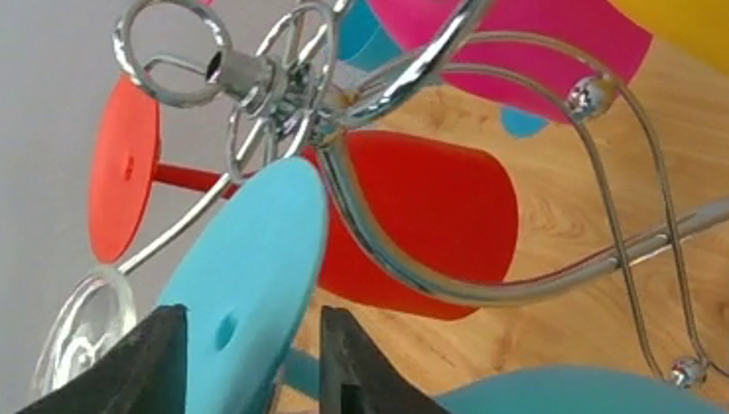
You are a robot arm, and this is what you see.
<question>Pick the farther one: the spot at pixel 64,69 or the spot at pixel 292,73.</question>
<answer>Of the spot at pixel 64,69 and the spot at pixel 292,73, the one sitting further away is the spot at pixel 64,69.</answer>
<question>Give the range difference of the spot at pixel 438,261 relative to the spot at pixel 343,154.</question>
<answer>The spot at pixel 438,261 is more remote from the camera than the spot at pixel 343,154 by 11.5 centimeters.</answer>
<question>How far is the spot at pixel 674,306 away from the spot at pixel 580,119?</question>
<answer>The 3D distance between the spot at pixel 674,306 and the spot at pixel 580,119 comes to 26.8 centimeters.</answer>
<question>Compared with the spot at pixel 10,332, is the spot at pixel 674,306 closer to the camera?</question>
<answer>Yes</answer>
<question>Where along the depth axis is the spot at pixel 580,119, counting from the camera?</question>
<answer>The camera sees the spot at pixel 580,119 at a depth of 27.5 centimeters.</answer>
<question>what is distance between the spot at pixel 438,261 and the spot at pixel 10,332</question>
<answer>The estimated distance from the spot at pixel 10,332 to the spot at pixel 438,261 is 62.3 centimeters.</answer>
<question>what is distance between the spot at pixel 343,154 and the spot at pixel 64,69</question>
<answer>The actual distance between the spot at pixel 343,154 and the spot at pixel 64,69 is close to 62.4 centimeters.</answer>
